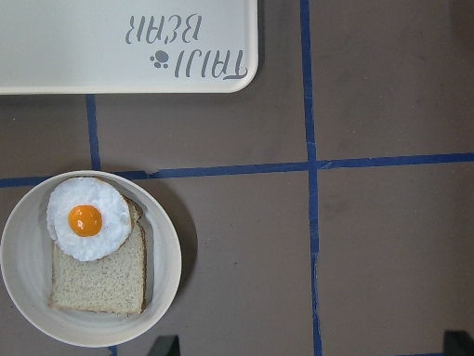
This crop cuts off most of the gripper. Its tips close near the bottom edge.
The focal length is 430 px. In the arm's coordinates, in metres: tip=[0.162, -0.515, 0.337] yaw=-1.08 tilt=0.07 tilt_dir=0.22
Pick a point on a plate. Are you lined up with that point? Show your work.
Plate: at (26, 243)
Spot straight below the gripper: (282, 224)
Offset right in the picture ≈ -0.292 m
Offset up in the picture ≈ -0.014 m
Picture right, in the arm's axes = (cos(yaw), sin(yaw)) = (cos(-1.08), sin(-1.08)) = (0.471, -0.882)
Picture up, in the arm's axes = (-sin(yaw), cos(yaw)) = (0.882, 0.471)
Move = offset right × picture right + offset up × picture up = -0.292 × (0.471, -0.882) + (-0.014) × (0.882, 0.471) = (-0.150, 0.251) m
New position = tip + move = (0.162, -0.515) + (-0.150, 0.251) = (0.012, -0.264) m
Length of the move = √((-0.150)² + 0.251²) = 0.292 m
Lined up (within 0.02 m)? 0.292 ≥ 0.02, so no
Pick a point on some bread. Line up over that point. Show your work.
Bread: at (106, 284)
Spot straight below the gripper: (282, 224)
Offset right in the picture ≈ -0.201 m
Offset up in the picture ≈ -0.063 m
Picture right, in the arm's axes = (cos(yaw), sin(yaw)) = (cos(-1.08), sin(-1.08)) = (0.471, -0.882)
Picture up, in the arm's axes = (-sin(yaw), cos(yaw)) = (0.882, 0.471)
Move = offset right × picture right + offset up × picture up = -0.201 × (0.471, -0.882) + (-0.063) × (0.882, 0.471) = (-0.150, 0.148) m
New position = tip + move = (0.162, -0.515) + (-0.150, 0.148) = (0.012, -0.367) m
Length of the move = √((-0.150)² + 0.148²) = 0.211 m
Lined up to begin with (within 0.02 m)? 0.211 ≥ 0.02, so no
